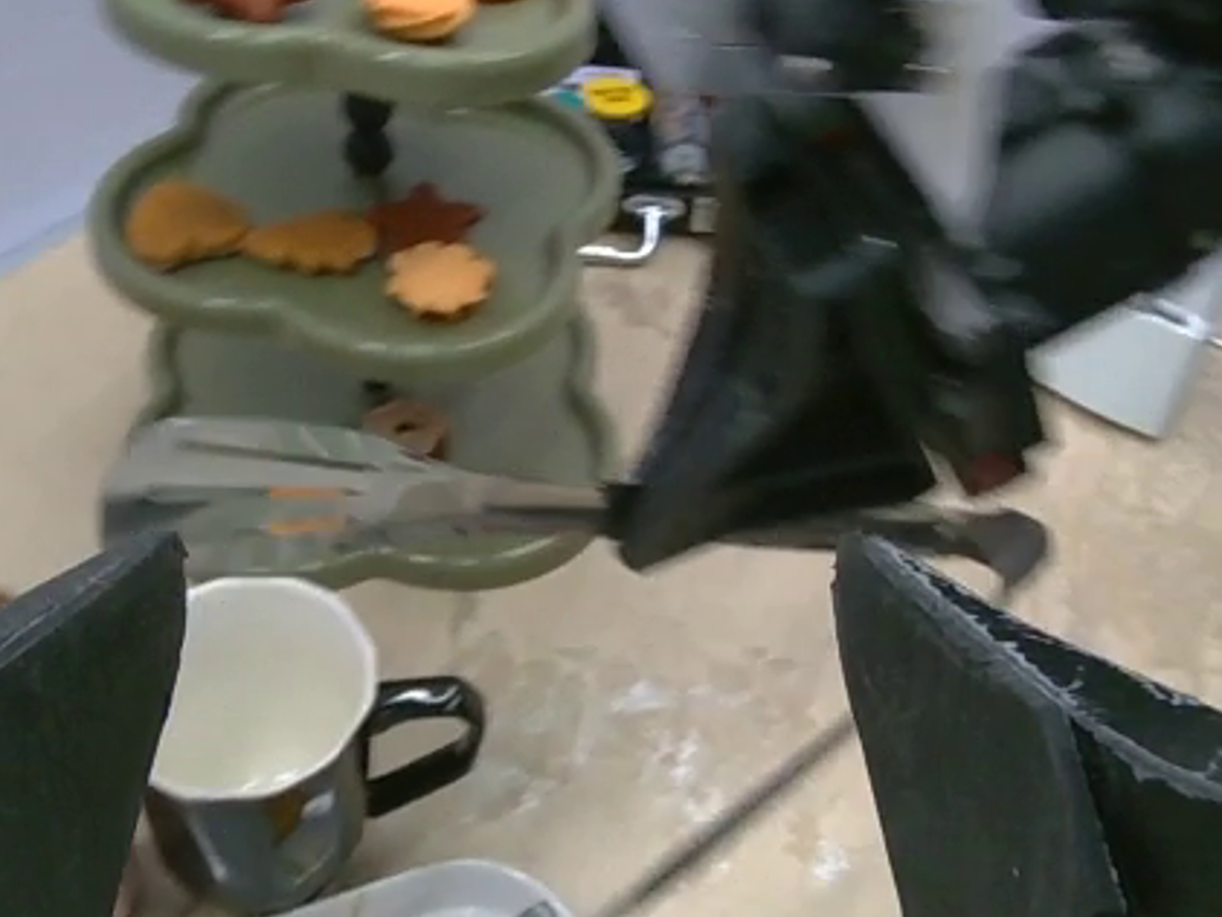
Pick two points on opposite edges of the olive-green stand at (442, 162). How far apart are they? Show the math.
Real span ≈ 22.4 cm
Endpoints: (130, 155), (617, 166)
Span in pixels = √((617 − 130)² + (166 − 155)²) = 487 px
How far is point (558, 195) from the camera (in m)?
0.54
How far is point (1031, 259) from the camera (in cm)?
20.8
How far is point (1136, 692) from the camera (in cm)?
9.3
